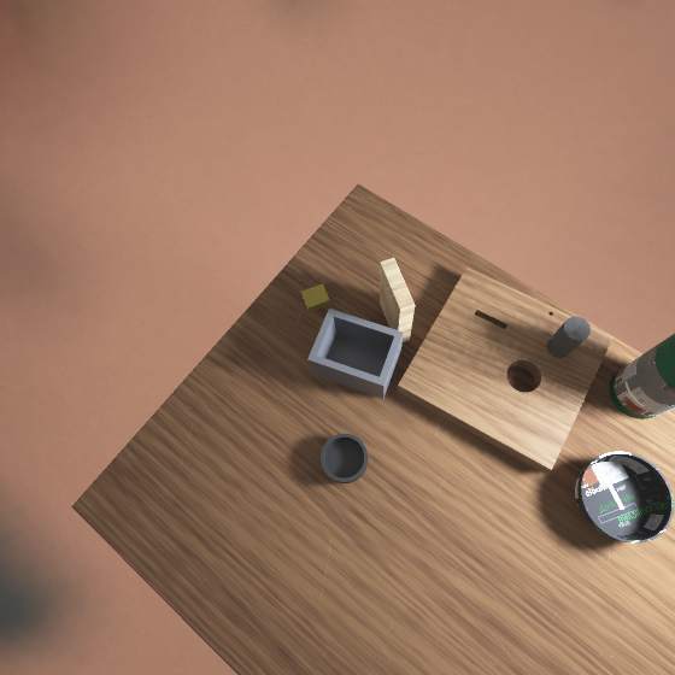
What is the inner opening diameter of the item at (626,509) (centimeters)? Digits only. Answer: 8.9
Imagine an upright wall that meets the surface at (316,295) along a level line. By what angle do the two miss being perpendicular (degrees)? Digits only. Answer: 0
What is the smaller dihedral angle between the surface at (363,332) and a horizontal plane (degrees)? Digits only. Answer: 89
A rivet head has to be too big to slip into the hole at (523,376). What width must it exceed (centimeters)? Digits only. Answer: 4.0
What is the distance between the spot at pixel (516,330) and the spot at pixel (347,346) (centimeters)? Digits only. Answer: 21.1
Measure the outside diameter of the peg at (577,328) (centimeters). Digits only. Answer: 2.8
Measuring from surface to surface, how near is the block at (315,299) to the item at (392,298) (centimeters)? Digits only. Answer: 6.6
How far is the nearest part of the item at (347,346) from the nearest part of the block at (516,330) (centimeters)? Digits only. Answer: 1.2
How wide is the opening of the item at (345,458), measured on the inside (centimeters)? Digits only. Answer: 4.7
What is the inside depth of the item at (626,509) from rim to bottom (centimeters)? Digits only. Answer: 3.2
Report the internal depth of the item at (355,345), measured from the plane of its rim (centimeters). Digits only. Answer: 5.4
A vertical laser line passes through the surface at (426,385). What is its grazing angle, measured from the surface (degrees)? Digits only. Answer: 90
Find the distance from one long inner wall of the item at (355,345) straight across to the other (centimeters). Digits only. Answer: 5.3
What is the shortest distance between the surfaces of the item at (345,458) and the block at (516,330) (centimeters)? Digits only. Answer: 7.9
